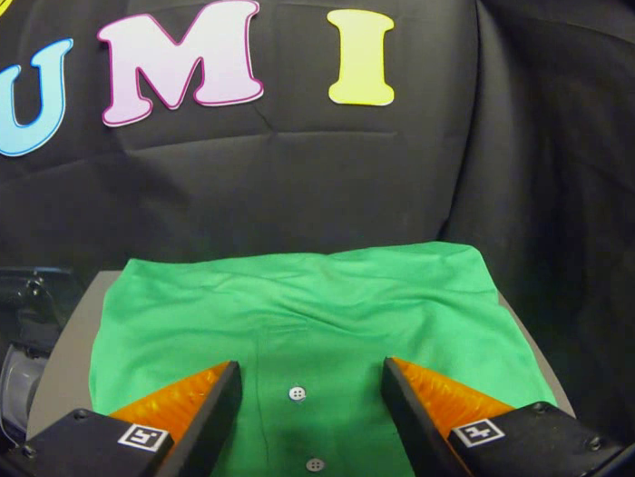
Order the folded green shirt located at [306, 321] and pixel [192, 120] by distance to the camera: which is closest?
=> the folded green shirt located at [306, 321]
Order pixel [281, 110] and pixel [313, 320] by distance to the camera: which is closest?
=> pixel [313, 320]
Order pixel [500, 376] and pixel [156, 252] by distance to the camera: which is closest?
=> pixel [500, 376]
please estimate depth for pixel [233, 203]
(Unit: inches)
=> approx. 26.4 in
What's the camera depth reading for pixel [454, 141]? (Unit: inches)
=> approx. 27.7 in
